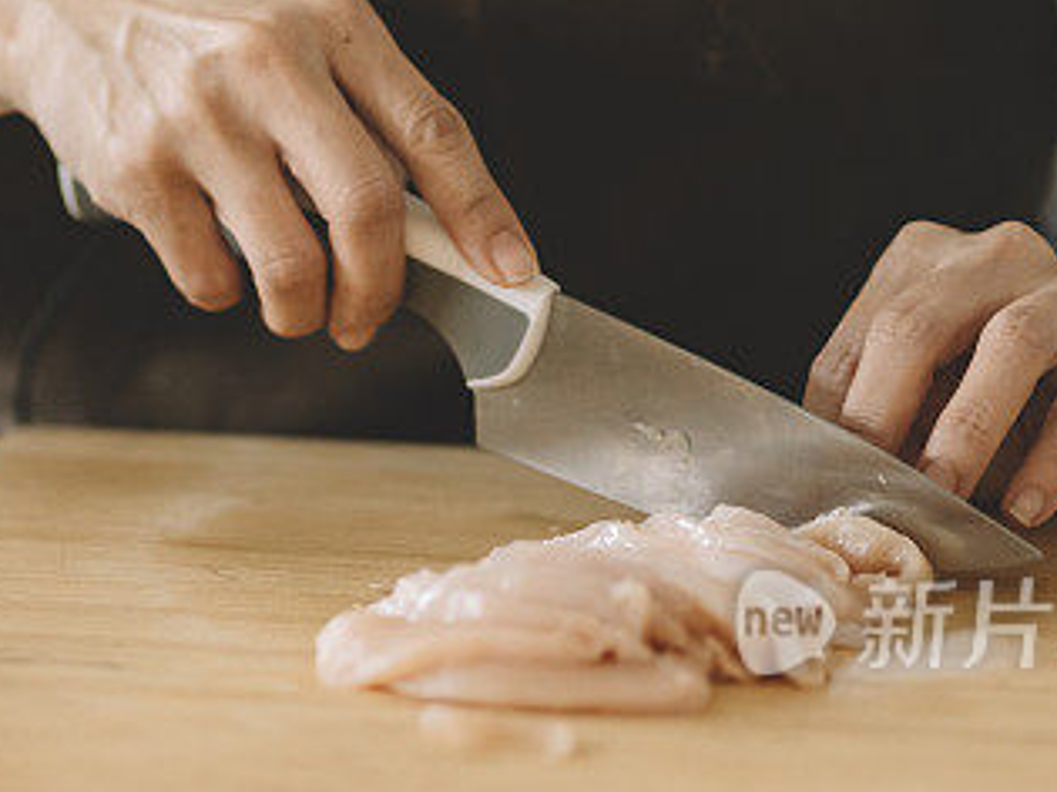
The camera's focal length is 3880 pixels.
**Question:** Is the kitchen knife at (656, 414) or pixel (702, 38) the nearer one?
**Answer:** Should be the kitchen knife at (656, 414).

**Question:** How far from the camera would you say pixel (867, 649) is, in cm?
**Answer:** 98.3 centimeters.

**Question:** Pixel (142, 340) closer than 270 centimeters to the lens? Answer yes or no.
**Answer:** Yes.

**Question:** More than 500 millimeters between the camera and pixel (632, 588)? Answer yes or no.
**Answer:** Yes.

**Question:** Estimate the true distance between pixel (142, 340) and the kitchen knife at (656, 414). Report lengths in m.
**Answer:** It comes to 0.274 meters.

